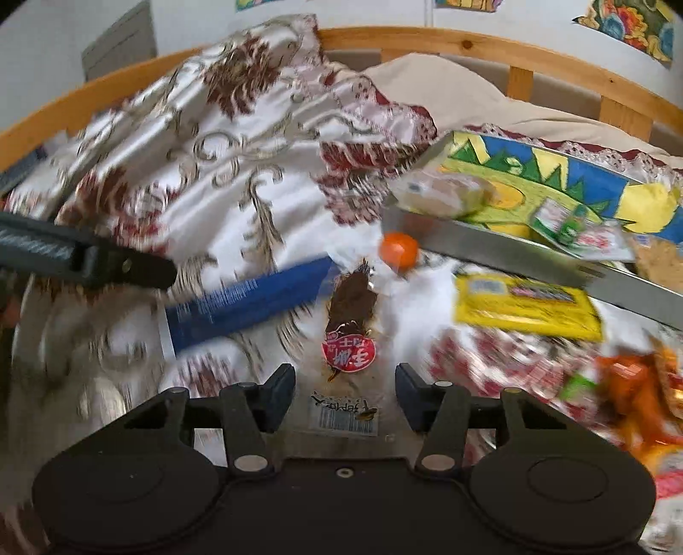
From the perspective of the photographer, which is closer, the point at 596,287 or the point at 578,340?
the point at 578,340

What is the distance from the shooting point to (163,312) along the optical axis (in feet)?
0.657

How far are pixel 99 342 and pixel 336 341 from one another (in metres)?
0.173

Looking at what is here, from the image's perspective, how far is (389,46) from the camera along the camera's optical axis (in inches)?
19.60

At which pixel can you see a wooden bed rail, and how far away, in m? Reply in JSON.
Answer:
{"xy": [470, 43], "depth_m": 0.421}

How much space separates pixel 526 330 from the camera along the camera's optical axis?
0.590 ft

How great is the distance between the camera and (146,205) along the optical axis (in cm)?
28.2

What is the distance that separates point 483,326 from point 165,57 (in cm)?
62.6

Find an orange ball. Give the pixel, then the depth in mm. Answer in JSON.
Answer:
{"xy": [399, 249], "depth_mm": 248}

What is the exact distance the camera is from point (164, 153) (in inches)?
12.15

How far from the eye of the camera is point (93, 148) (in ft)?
0.770

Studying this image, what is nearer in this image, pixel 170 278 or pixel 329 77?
pixel 170 278

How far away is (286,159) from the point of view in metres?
0.313

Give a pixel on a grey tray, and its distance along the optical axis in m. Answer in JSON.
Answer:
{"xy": [512, 252], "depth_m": 0.220}

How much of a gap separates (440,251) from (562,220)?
0.373ft

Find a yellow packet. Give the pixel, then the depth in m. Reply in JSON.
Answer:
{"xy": [525, 305], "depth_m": 0.187}

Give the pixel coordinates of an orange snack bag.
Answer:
(640,392)

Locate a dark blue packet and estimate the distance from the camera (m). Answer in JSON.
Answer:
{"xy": [252, 304], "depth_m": 0.211}

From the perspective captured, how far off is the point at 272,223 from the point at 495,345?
0.673ft

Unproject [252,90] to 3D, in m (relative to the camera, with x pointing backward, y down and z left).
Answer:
(-0.414, -0.322, 0.146)

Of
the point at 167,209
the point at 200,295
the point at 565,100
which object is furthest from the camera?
the point at 565,100

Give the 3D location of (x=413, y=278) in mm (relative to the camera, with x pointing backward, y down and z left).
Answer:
(-239, -12, -52)

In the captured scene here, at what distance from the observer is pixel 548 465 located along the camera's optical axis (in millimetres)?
48
